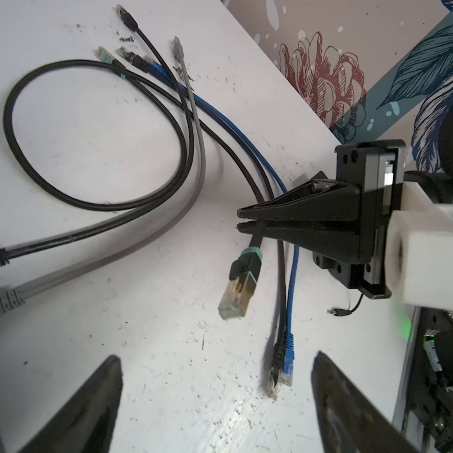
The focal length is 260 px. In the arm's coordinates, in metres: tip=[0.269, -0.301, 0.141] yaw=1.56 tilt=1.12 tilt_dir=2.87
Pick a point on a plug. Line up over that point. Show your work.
Plug: pixel (237, 290)
Where the gripper would land: (130, 385)
Error right in the image ≈ 0.022 m
Error up in the image ≈ 0.034 m
Image right, in the arm's axes = (cos(yaw), sin(yaw)) = (cos(1.56), sin(1.56)) = (0.011, 1.000)
Image up, in the arm's axes = (-sin(yaw), cos(yaw)) = (-1.000, 0.011)
Move = error right × image right + error up × image up = 0.022 × (0.011, 1.000) + 0.034 × (-1.000, 0.011) = (-0.034, 0.022) m
Target = tip + move = (0.269, -0.301) + (-0.034, 0.022) = (0.235, -0.279) m
Length of the move = √((-0.034)² + 0.022²) = 0.040 m
Lined up already (within 0.02 m)? 0.040 ≥ 0.02, so no
